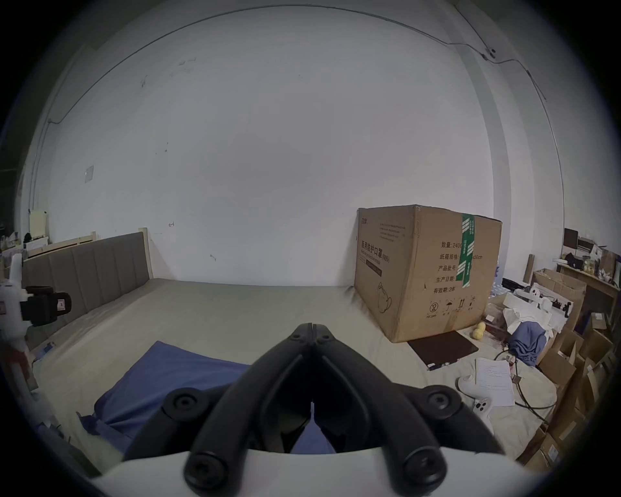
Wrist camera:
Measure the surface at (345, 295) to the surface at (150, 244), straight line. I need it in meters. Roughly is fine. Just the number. 1.43
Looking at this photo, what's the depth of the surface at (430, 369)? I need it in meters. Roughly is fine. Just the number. 0.41
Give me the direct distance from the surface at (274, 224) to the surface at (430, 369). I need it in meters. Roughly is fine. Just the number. 1.03
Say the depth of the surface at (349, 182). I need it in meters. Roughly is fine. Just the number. 1.06
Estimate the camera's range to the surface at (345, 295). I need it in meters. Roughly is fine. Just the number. 1.01
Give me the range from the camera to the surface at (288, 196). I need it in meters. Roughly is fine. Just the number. 1.06
